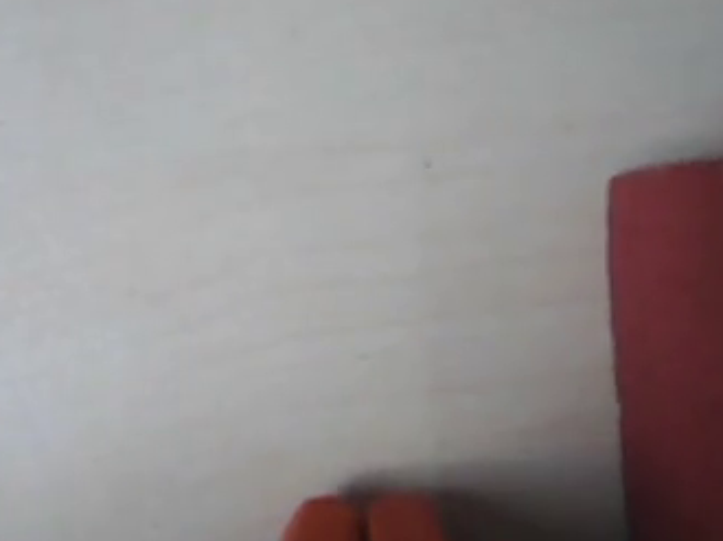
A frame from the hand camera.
camera range to the point at x=511, y=189 (millimetres):
124
the point at x=555, y=366 → the point at x=511, y=189 length (millimetres):
21
depth order the point at x=320, y=171 vs the point at x=678, y=397 - farther:
point at x=320, y=171
the point at x=607, y=86 distance from viewpoint (millimetres):
123
the point at x=106, y=239 depth estimate (millimetres):
125
depth to the point at x=270, y=156 (millimetres):
124
